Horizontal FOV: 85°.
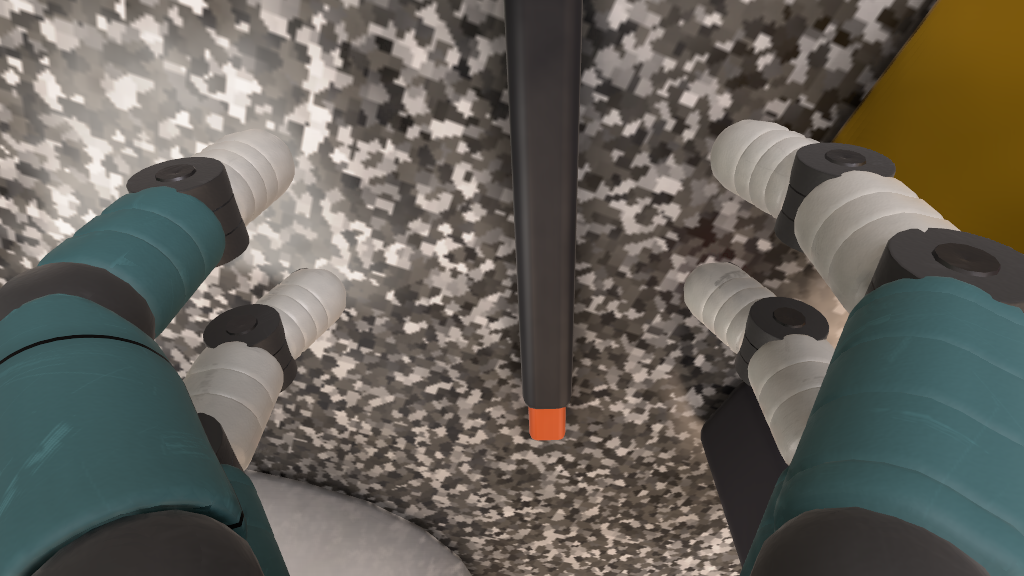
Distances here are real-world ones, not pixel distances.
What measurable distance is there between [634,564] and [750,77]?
0.809ft

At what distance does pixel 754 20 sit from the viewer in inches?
5.39

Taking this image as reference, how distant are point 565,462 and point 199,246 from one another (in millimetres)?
185

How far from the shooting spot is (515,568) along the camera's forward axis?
295 millimetres

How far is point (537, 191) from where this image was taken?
0.150 m

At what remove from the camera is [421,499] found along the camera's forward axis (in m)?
0.258

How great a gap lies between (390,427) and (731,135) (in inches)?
6.76

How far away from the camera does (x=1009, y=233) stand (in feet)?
0.324

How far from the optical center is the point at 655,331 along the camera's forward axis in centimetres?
19.6

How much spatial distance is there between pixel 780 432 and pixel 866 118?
3.42 inches

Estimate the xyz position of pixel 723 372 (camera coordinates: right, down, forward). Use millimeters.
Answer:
(79, 31, 208)

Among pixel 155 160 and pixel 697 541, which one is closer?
pixel 155 160

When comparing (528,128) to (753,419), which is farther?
(753,419)

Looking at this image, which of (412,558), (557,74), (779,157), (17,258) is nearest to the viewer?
(779,157)

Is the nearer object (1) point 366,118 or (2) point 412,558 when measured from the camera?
(1) point 366,118

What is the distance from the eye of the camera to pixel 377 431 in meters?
0.230

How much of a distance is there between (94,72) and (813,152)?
17.3cm

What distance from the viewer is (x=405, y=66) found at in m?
0.144

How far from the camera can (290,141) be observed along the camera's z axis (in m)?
0.156

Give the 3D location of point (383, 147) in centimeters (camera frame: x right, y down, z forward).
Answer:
(-3.6, -4.0, 15.7)

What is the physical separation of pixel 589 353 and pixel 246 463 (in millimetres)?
124

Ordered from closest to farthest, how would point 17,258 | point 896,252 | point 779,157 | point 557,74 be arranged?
point 896,252 < point 779,157 < point 557,74 < point 17,258

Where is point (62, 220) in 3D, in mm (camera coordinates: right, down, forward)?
(-139, -21, 172)
